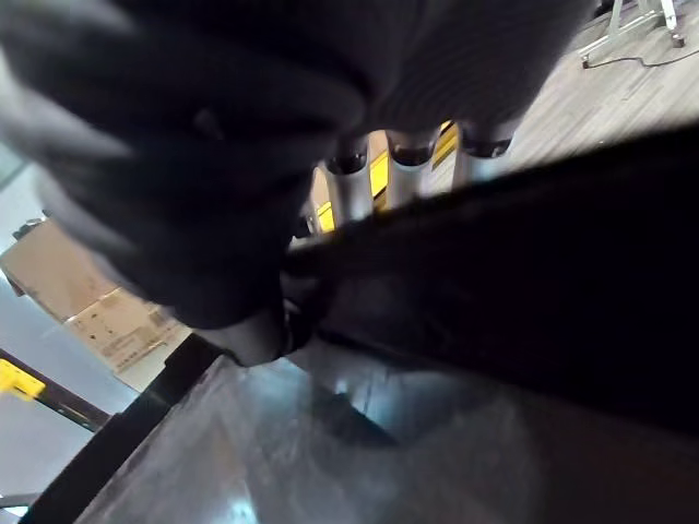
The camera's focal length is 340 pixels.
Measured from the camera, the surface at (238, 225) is 64mm away.
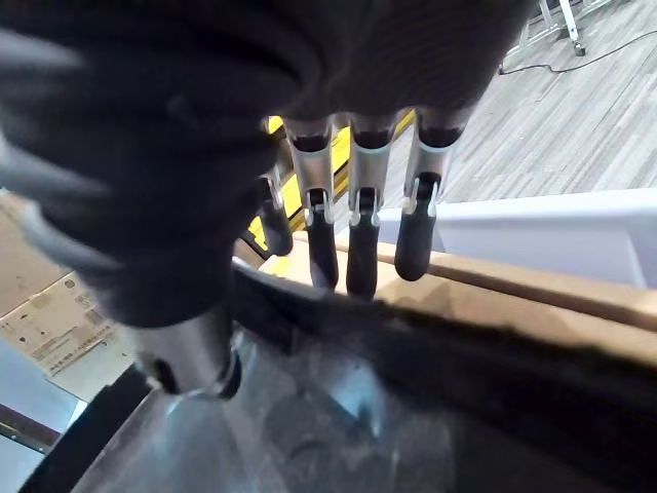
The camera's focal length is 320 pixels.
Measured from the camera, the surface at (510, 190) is 974mm away.
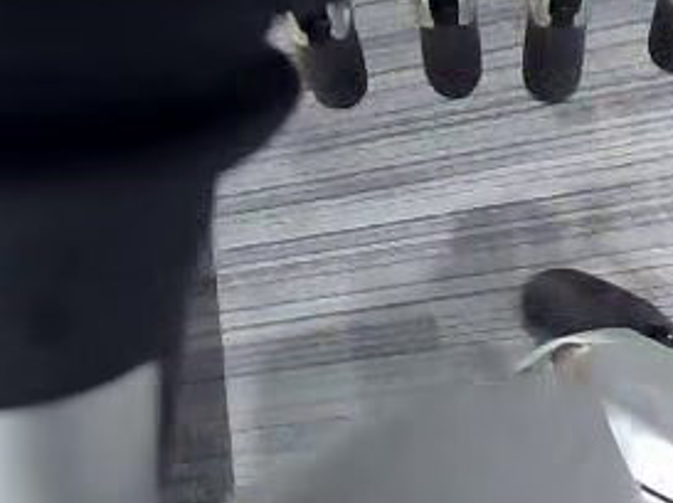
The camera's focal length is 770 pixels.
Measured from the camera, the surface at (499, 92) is 615mm away.
